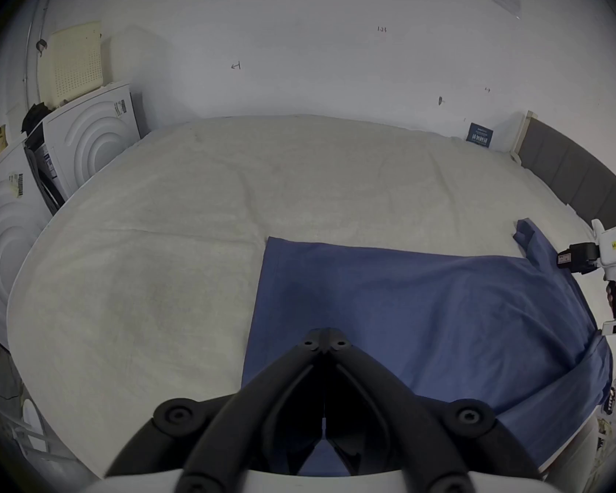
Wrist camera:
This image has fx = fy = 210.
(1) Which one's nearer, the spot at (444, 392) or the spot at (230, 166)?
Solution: the spot at (444, 392)
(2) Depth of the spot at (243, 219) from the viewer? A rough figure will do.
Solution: 0.30m
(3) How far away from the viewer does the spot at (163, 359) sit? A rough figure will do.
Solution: 0.16m
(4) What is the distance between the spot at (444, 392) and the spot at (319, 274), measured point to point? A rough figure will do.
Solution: 0.19m
